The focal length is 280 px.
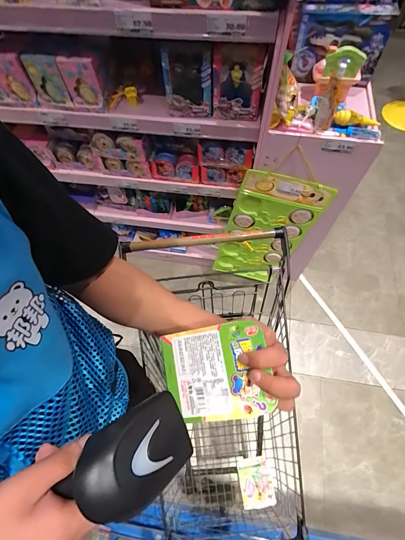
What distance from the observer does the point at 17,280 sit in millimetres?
235

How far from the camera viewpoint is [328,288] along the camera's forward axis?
1.626 m

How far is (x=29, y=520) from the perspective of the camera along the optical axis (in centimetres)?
20.5

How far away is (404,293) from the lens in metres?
1.523

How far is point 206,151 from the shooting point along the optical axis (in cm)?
101.8

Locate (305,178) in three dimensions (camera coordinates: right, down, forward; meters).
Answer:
(0.350, -0.311, 0.958)

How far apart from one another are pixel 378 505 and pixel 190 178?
1554mm

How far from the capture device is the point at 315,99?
0.894 metres

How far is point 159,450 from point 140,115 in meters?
0.944

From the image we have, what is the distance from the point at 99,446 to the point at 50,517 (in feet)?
0.174

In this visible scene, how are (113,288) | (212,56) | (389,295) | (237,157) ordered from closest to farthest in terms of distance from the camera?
(113,288), (212,56), (237,157), (389,295)

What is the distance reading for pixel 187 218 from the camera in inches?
54.36

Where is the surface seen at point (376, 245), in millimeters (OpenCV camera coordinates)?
(1023, -145, 1664)

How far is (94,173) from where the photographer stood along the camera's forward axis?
1.153 m

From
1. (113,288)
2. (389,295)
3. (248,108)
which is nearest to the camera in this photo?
(113,288)

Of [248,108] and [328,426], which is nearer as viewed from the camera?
[248,108]

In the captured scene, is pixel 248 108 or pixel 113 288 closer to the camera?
pixel 113 288

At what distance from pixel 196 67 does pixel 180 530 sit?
4.209 feet

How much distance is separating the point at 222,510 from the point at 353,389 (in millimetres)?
865

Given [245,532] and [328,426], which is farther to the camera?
[328,426]

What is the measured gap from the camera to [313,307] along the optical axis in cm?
154.8

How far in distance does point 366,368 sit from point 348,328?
8.12 inches

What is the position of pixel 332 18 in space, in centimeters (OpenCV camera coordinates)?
(39.2, -76.1, 85.5)
